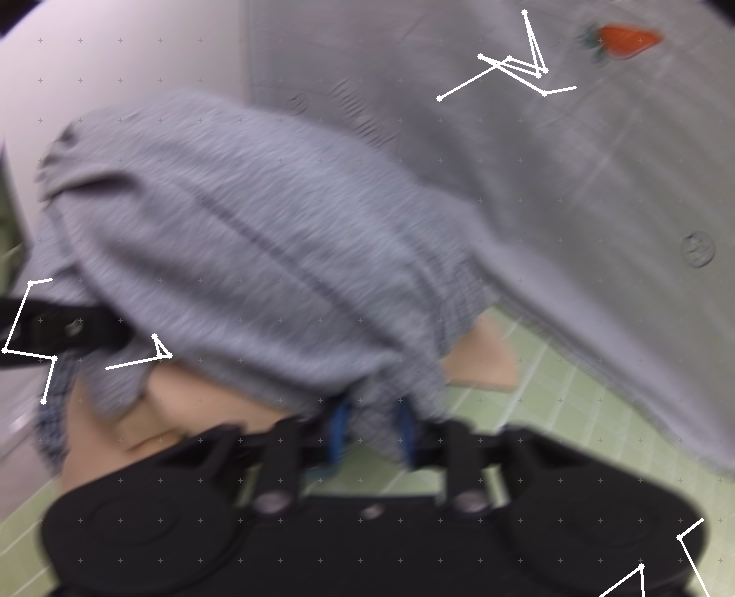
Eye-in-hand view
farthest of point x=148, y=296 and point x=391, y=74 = Point x=391, y=74.
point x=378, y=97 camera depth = 35 cm.
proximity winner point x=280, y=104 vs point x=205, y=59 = Point x=205, y=59.
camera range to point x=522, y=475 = 7 cm.
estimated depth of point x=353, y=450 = 23 cm.
